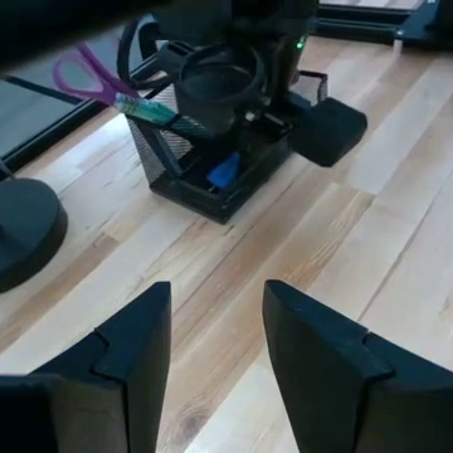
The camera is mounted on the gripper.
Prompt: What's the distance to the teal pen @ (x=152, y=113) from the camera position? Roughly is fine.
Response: 36 cm.

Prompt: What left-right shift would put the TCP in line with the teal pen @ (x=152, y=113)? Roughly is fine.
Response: Left: 4 cm.

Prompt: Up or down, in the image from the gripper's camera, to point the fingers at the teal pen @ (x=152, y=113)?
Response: Up.

